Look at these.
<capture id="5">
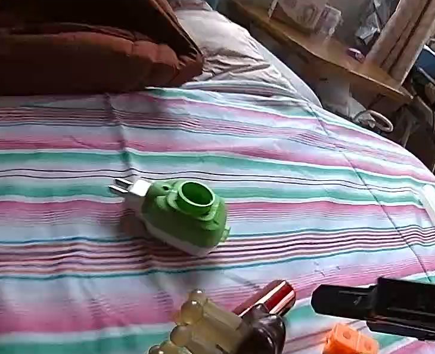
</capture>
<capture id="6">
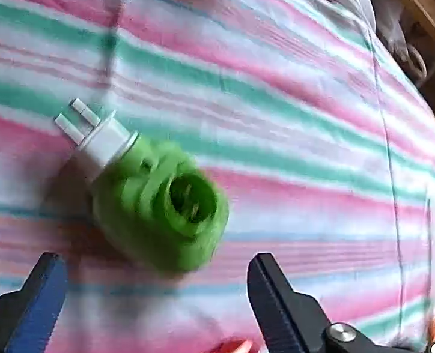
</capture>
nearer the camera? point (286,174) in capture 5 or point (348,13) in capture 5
point (286,174) in capture 5

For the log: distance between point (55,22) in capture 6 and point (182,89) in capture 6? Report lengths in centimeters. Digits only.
8.1

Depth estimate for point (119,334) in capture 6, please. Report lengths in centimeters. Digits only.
15.4

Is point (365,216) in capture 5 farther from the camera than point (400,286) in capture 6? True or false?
True.

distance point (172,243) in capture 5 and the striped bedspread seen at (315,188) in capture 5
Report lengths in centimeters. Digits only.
21.3

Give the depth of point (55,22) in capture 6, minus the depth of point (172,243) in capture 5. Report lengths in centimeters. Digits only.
-9.4

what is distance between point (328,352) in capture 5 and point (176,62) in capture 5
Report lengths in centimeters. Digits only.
33.6

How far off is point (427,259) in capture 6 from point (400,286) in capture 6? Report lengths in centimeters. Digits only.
9.8

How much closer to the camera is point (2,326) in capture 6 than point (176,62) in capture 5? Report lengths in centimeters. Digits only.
34.2

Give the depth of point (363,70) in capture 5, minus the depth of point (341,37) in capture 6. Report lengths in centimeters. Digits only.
70.0

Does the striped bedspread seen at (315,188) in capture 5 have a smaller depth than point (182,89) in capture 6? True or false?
False.

